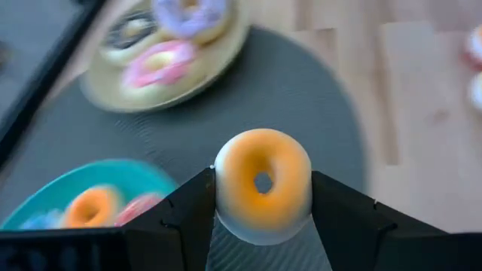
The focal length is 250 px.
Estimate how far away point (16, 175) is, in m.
0.262
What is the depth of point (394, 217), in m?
0.066
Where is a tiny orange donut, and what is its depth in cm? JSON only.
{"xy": [263, 217], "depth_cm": 9.3}
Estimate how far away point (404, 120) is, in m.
0.192
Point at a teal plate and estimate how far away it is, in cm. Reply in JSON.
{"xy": [134, 177], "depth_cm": 20.0}
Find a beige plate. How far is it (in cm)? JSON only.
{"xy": [101, 83], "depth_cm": 27.6}
